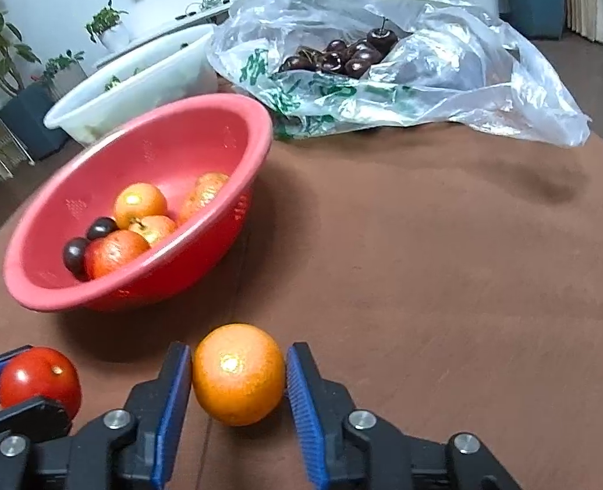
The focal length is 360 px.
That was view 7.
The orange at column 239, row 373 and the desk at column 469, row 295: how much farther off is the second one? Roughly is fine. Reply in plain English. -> The gap is 5 cm.
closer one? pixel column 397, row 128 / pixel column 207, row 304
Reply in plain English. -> Pixel column 207, row 304 is closer.
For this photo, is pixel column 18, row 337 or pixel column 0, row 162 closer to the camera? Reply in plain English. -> Pixel column 18, row 337 sits closer.
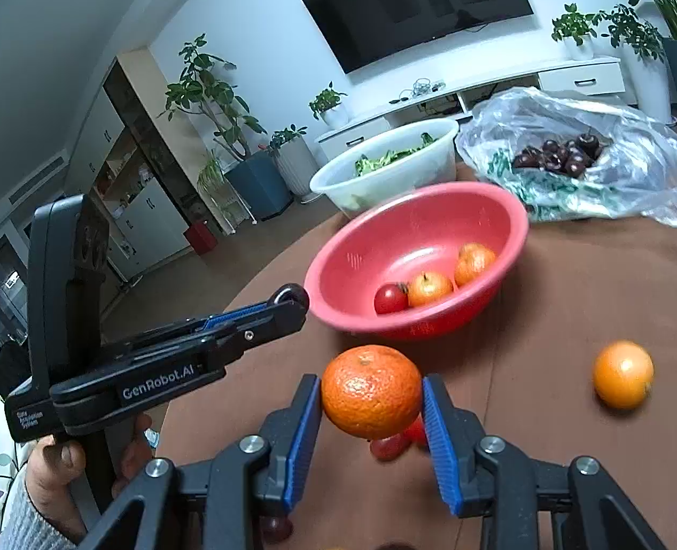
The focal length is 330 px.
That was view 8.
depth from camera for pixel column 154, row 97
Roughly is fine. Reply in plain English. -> Estimated at 241 cm.
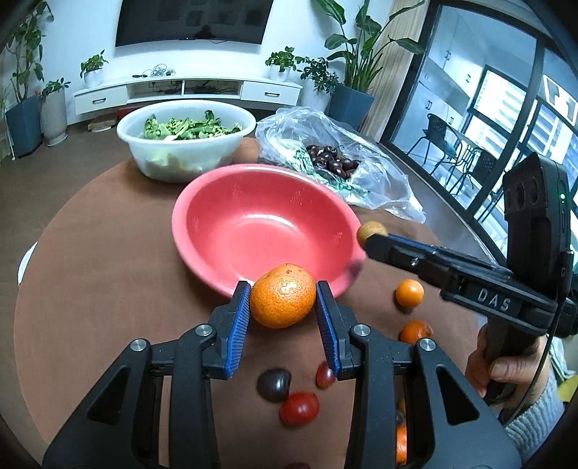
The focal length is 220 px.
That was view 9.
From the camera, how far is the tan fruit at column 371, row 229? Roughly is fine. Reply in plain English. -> About 16 cm from the camera.
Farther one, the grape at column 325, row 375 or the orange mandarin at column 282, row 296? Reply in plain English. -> Probably the grape.
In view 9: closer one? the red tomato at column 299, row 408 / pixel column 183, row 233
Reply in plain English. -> The nearer one is the red tomato at column 299, row 408.
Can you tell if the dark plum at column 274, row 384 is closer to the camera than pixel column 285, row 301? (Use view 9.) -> No.
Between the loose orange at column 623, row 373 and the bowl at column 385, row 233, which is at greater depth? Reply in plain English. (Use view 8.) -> The bowl, by depth.
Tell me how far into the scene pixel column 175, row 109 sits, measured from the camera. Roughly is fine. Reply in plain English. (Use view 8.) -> 229 cm from the camera.
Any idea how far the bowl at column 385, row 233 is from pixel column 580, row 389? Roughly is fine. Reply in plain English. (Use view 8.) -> It comes to 25 cm.
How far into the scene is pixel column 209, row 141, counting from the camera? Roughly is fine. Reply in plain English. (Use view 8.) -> Estimated at 272 cm.
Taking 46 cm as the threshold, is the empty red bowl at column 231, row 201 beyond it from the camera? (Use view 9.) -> No.
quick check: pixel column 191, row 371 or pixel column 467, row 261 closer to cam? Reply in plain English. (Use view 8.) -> Pretty sure it's pixel column 191, row 371.
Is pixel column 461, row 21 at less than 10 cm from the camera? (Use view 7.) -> No.
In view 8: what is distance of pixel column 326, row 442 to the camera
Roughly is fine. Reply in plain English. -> Around 22 cm.
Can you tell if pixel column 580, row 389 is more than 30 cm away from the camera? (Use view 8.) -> No.
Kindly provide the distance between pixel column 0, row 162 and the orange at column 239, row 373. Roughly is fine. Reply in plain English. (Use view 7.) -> Looks like 318 cm.
